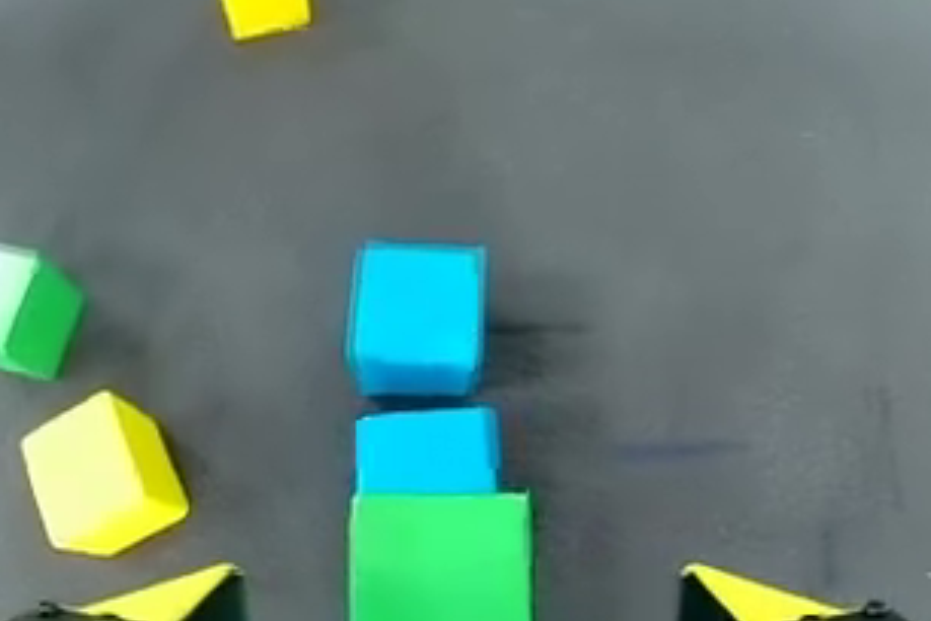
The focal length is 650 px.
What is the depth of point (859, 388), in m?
0.19
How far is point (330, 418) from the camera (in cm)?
17.3
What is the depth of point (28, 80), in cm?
21.2
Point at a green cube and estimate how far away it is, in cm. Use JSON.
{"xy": [442, 561], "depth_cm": 10.6}
